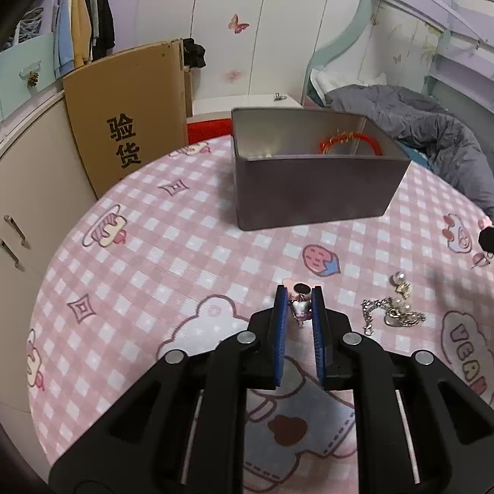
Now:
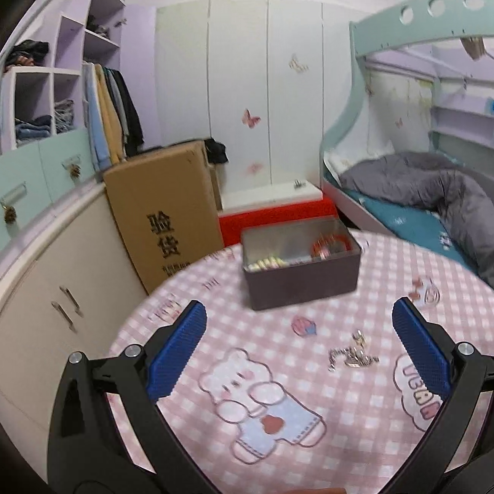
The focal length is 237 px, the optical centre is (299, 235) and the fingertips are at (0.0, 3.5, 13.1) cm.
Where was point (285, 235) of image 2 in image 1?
[289, 124]
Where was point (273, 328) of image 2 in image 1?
[272, 260]
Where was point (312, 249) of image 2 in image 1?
[320, 150]
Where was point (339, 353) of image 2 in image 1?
[375, 306]
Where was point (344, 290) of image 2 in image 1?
[373, 211]
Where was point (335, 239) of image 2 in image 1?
[357, 139]
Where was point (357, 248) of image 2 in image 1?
[395, 154]
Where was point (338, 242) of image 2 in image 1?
[361, 144]
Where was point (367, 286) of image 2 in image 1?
[397, 212]
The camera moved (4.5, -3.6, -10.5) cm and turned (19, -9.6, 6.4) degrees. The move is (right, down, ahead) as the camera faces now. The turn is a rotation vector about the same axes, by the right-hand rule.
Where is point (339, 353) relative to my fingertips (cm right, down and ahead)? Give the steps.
Same point in image 1: (375, 306)
Lens distortion: noticeable, but triangulation still works here
Corrected for the turn = (375, 306) rotated by (-19, 9.6, -6.4) degrees = (456, 401)
Shift in x = 456 - 339 = 117 px
Pixels from centre = 456 - 299 = 157 px
Depth = (focal length * move right - pixels from centre * move ahead) / shift = (237 * 4.5 - 157 * (-10.5)) / 117 = (1066.5 - (-1648.5)) / 117 = 2715 / 117 = 23.2 cm
Right of the camera ~ 4.3 cm
Down from the camera ~ 12.9 cm
From the fingertips = (right, down, depth) - fingertips = (4.3, 12.9, 23.2) - (0.0, 3.5, 13.1) = (4.3, 9.4, 10.1) cm
If I closed now, would that point be between the fingertips? no
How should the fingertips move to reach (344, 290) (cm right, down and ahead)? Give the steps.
Same point in image 1: (373, 211)
Lens distortion: small
Corrected for the turn = (373, 211) rotated by (-19, 9.6, -6.4) degrees = (422, 280)
Shift in x = 422 - 344 = 78 px
Pixels from centre = 422 - 299 = 123 px
Depth = (focal length * move right - pixels from centre * move ahead) / shift = (237 * 4.5 - 123 * (-10.5)) / 78 = (1066.5 - (-1291.5)) / 78 = 2358 / 78 = 30.2 cm
Right of the camera ~ 6.0 cm
Down from the camera ~ 7.2 cm
From the fingertips = (right, down, depth) - fingertips = (6.0, 7.2, 30.2) - (0.0, 3.5, 13.1) = (6.0, 3.7, 17.1) cm
If I closed now, would that point be between the fingertips? no
